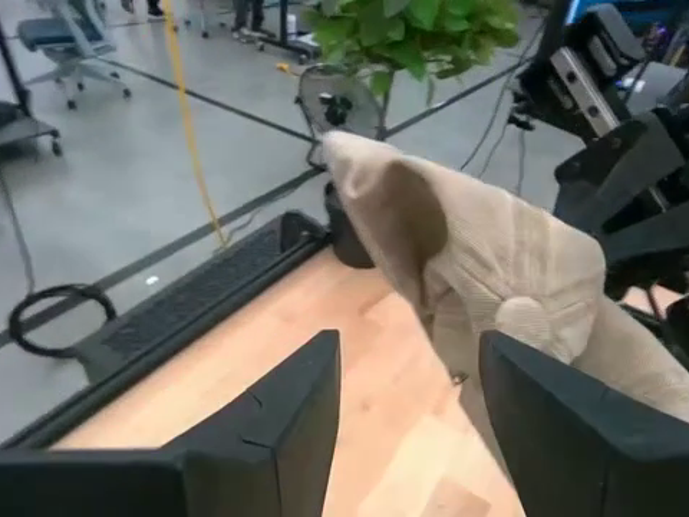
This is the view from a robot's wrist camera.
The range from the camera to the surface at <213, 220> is 226.9 centimetres.
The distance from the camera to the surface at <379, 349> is 54.8 centimetres.
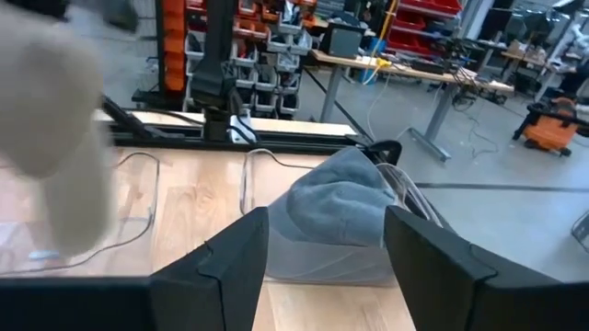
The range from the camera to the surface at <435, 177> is 250.7 centimetres.
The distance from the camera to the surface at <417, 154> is 284.4 centimetres.
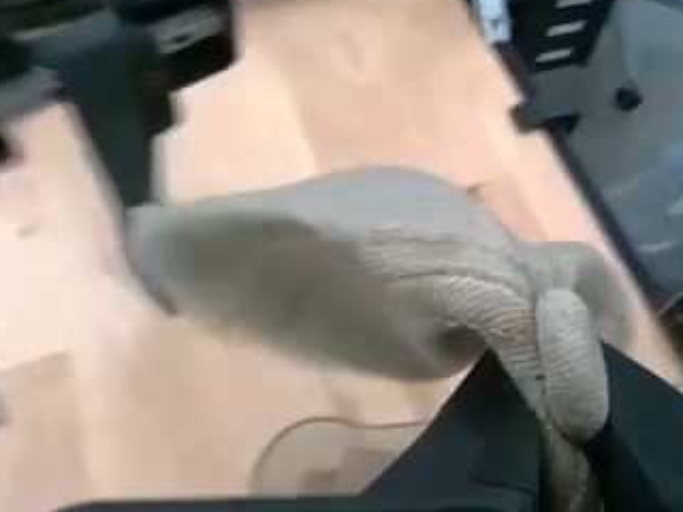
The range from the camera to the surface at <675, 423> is 6.6 centimetres.
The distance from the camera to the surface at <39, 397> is 45.0 centimetres.
